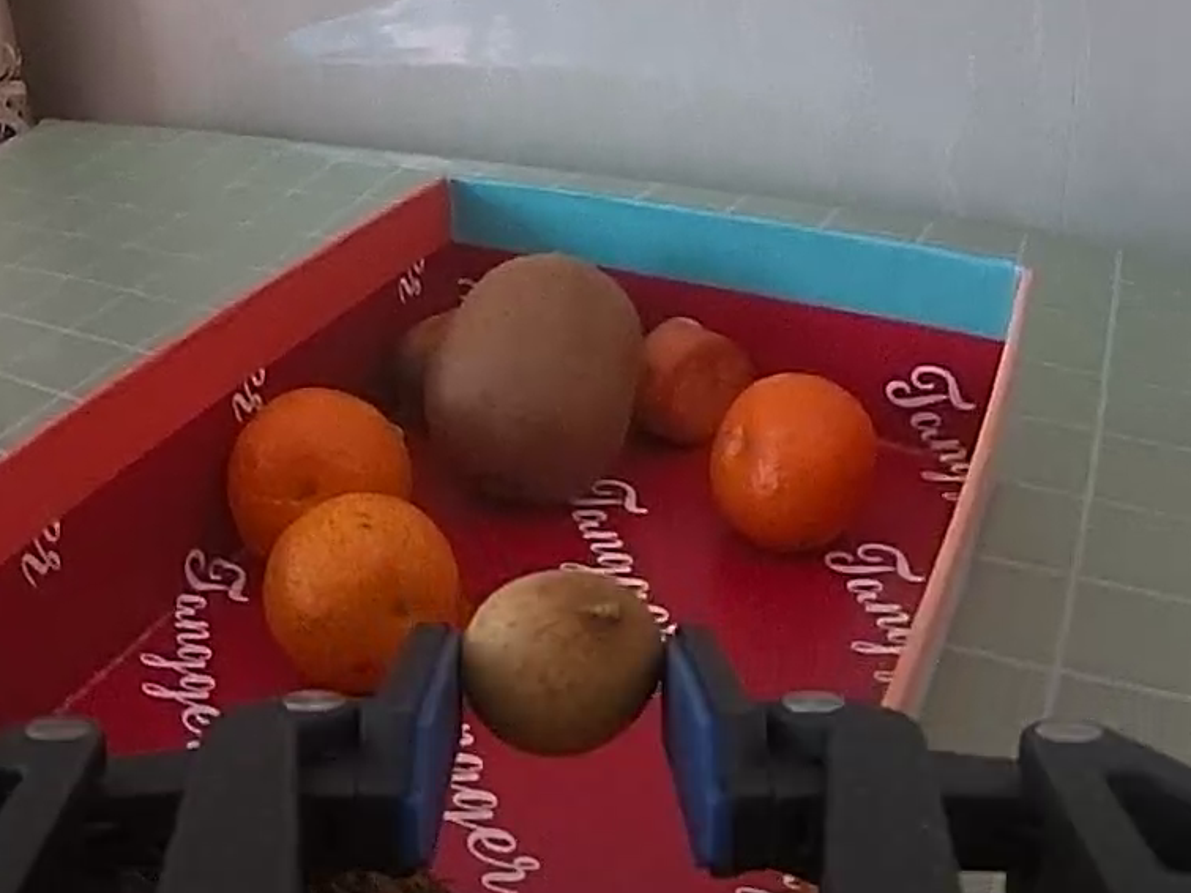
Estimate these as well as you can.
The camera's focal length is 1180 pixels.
> Compute the depth of the mandarin at (x=314, y=447) in camera coordinates.
24.6 cm
> how wide would u say the kiwi at (x=532, y=376) is
4.8 cm
> Nearer to camera: the box at (x=85, y=575), or the kiwi at (x=532, y=376)?
the box
